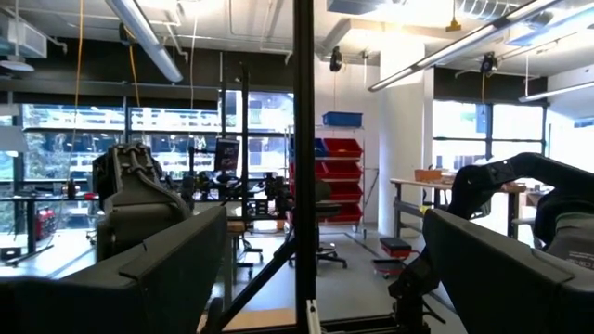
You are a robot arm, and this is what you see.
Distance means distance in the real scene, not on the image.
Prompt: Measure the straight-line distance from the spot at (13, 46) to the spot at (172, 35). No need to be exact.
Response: roughly 1.49 meters

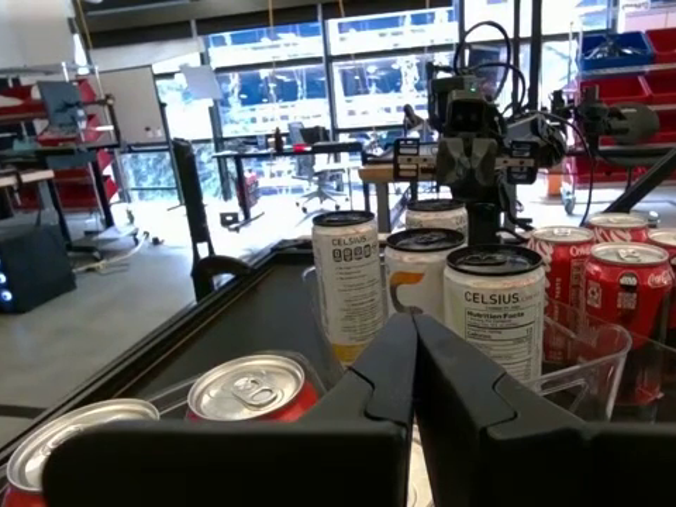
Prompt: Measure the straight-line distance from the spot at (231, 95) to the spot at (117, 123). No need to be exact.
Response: roughly 1.08 meters

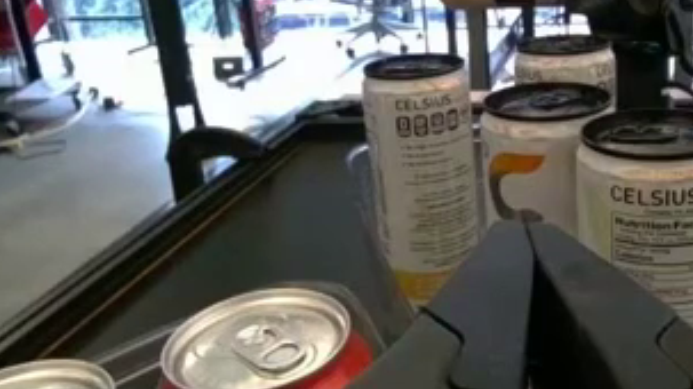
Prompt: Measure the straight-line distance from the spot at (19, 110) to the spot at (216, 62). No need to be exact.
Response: roughly 1.09 meters

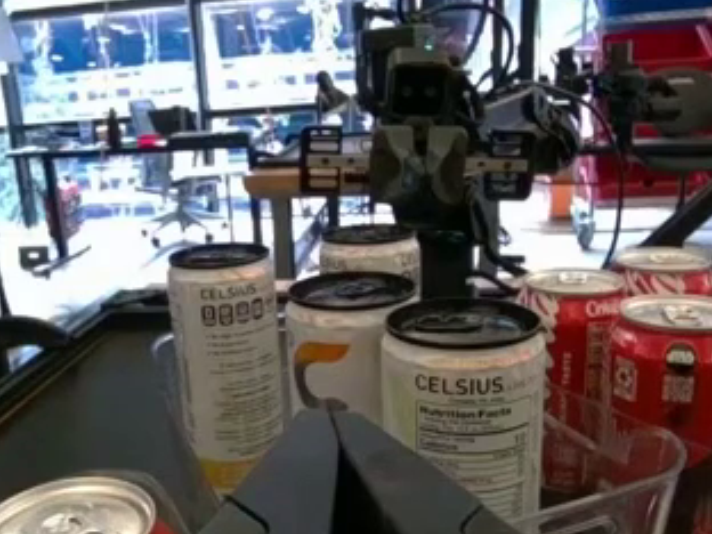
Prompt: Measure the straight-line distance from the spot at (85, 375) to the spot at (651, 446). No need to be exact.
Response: roughly 0.50 meters

